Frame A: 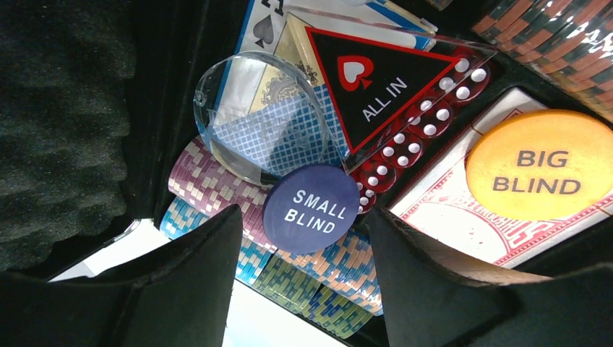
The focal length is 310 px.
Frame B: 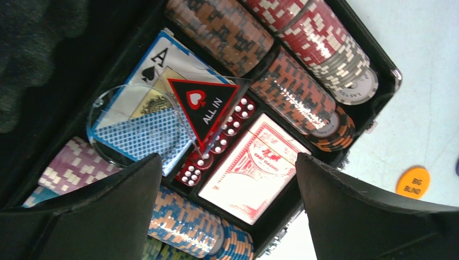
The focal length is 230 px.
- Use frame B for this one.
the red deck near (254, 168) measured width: 8.9 cm.
